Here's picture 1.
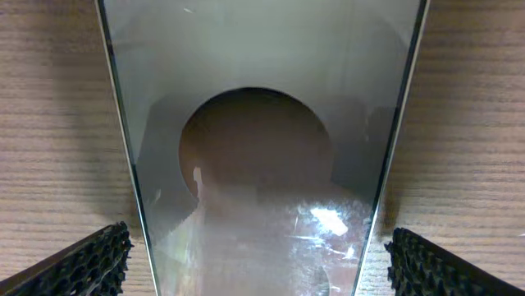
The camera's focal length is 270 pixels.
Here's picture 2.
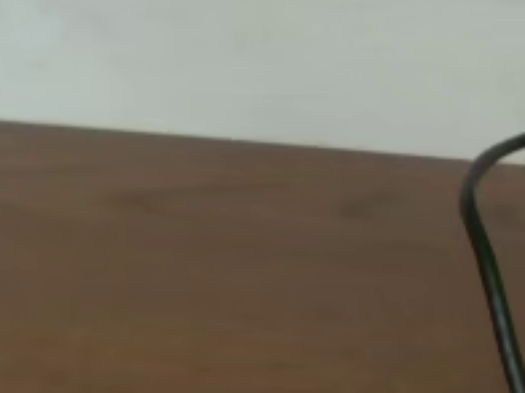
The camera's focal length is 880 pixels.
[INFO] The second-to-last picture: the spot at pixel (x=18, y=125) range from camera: 84 millimetres.
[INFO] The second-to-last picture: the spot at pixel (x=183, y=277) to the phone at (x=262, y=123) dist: 74 millimetres.
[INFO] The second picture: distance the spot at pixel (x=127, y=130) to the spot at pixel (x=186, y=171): 79 millimetres.
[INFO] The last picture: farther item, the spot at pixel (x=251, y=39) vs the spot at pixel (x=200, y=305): The spot at pixel (x=251, y=39).
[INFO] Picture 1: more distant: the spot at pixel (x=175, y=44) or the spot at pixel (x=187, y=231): The spot at pixel (x=187, y=231).
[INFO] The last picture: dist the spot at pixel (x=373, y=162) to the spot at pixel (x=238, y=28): 128 millimetres.
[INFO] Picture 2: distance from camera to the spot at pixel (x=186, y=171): 578 millimetres.
